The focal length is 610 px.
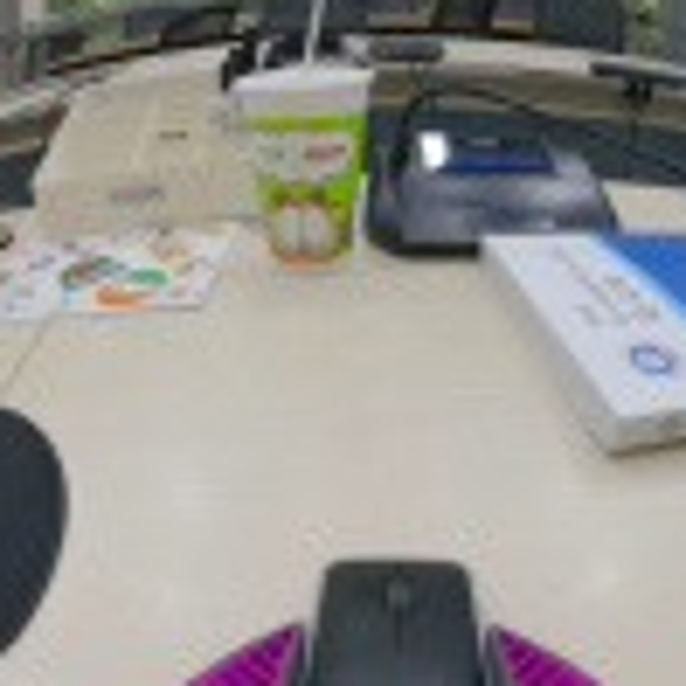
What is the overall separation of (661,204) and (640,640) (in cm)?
51.6

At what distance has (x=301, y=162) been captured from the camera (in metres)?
0.373

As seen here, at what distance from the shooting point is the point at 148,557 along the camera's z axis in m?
0.227

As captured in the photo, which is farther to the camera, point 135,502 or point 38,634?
point 135,502

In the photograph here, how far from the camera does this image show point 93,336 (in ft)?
1.231

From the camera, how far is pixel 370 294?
1.318 feet

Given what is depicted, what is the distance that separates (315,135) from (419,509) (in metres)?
0.237

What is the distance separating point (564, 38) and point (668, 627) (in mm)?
3102

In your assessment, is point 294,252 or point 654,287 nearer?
point 654,287

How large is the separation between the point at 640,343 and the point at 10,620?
1.075ft

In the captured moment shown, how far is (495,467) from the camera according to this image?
0.263 m

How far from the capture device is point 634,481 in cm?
24.9

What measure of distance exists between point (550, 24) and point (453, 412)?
3.007m

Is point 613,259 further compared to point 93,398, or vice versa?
point 613,259

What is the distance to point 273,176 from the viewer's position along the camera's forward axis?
1.256ft

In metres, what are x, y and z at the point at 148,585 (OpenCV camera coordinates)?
(-0.078, 0.092, 0.216)

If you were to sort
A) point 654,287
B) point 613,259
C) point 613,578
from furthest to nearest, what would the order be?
point 613,259, point 654,287, point 613,578

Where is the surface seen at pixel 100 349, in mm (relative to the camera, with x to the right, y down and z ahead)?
(-153, 1, 361)

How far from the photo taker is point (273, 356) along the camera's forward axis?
0.343 m

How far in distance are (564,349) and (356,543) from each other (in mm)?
150

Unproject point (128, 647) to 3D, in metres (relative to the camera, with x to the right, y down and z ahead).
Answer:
(-0.081, 0.108, 0.192)

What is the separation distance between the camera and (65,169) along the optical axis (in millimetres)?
520

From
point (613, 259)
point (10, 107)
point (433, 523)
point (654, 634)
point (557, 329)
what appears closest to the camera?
point (654, 634)
